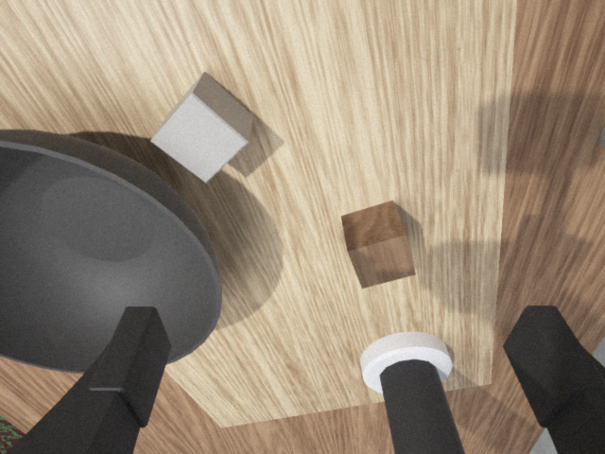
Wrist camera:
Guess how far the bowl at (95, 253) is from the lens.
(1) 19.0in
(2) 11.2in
2

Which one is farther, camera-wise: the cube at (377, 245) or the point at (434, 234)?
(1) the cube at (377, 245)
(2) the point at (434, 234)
2

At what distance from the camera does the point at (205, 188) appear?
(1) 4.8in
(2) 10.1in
2

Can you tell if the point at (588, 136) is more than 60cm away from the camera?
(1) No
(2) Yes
1

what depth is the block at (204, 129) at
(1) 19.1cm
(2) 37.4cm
1

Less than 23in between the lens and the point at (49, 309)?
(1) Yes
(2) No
1

